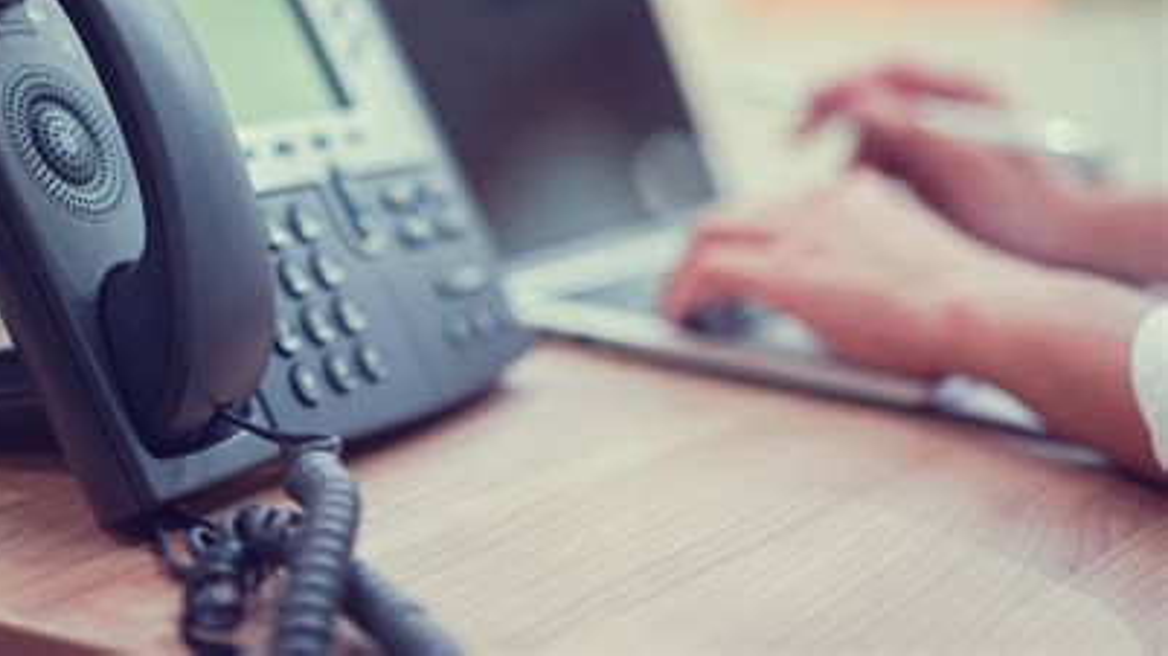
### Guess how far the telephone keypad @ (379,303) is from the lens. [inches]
Around 35.0 inches

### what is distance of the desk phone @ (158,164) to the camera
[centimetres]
Around 74.0 centimetres

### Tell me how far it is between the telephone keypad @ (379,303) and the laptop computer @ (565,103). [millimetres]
Around 346 millimetres

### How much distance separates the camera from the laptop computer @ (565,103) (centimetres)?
Around 121.4 centimetres

